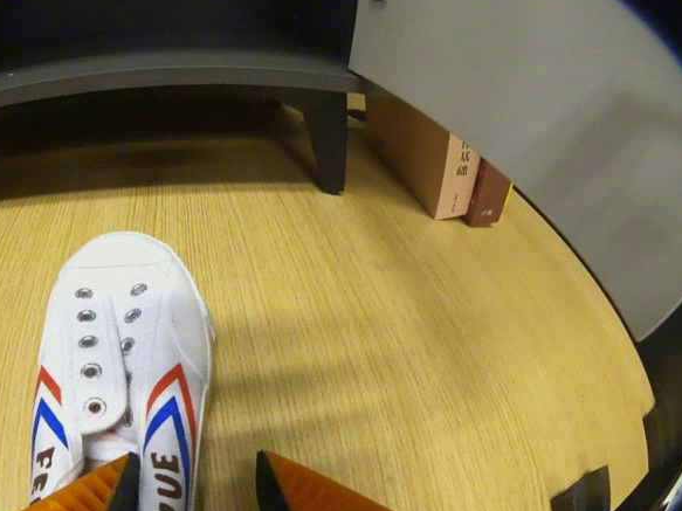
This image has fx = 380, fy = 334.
Give me the range from the camera to point (495,154). Roughly is fine. 15 centimeters
How far is point (274,367) from me, looking through this camera? Roughly is fine. 19 centimeters
Tell me which of point (172,131) and point (343,347) is more distant from the lens. Point (172,131)
I need the actual distance from point (343,347) to point (495,154), not the on-screen one. Roughly is fine. 14 centimeters
Report the depth value at point (364,359). Roughly is fine. 21 centimeters
Let me know the depth of point (121,173). Roughly is fine. 28 centimeters
